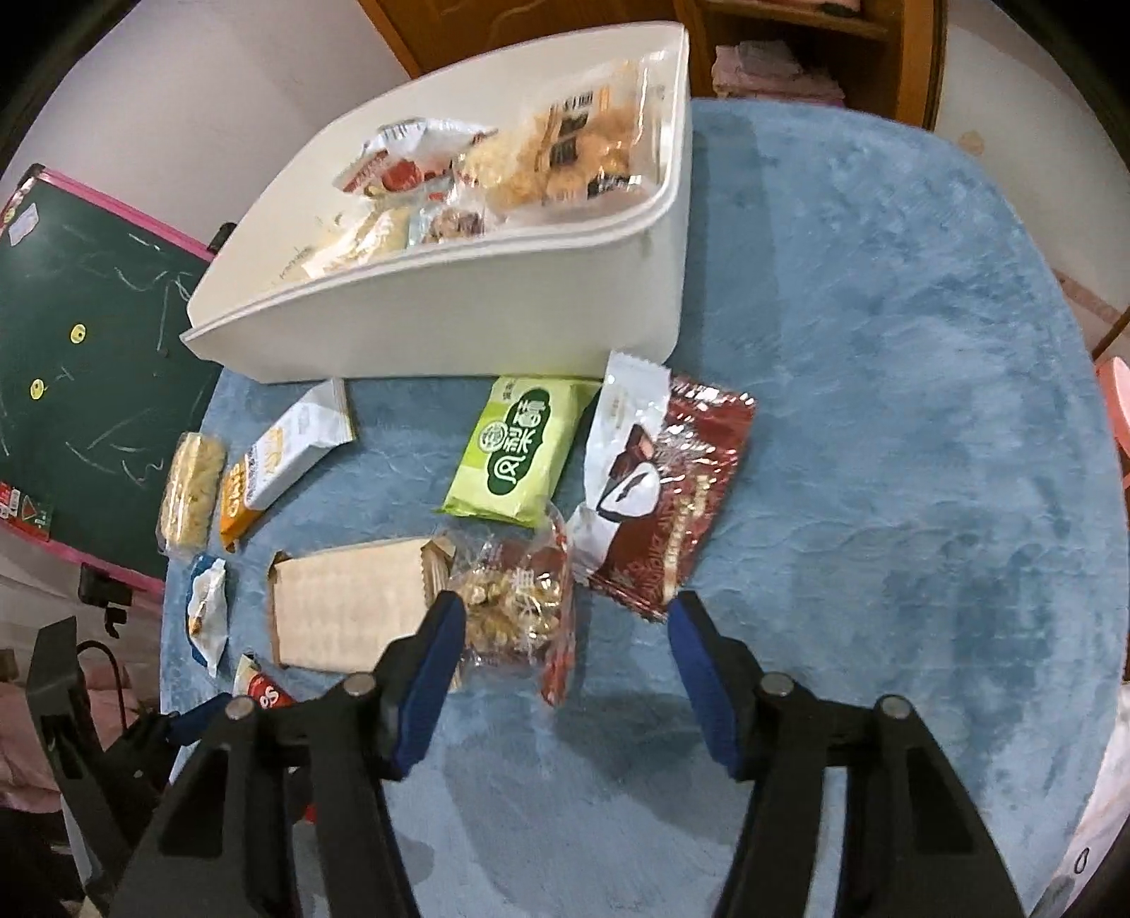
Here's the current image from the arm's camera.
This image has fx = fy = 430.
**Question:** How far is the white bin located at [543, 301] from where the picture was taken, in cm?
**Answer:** 12.3 cm

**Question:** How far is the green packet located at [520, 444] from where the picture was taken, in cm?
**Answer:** 16.1 cm

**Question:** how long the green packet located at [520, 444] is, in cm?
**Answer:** 5.9 cm

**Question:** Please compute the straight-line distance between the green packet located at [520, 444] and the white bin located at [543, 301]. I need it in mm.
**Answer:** 56 mm

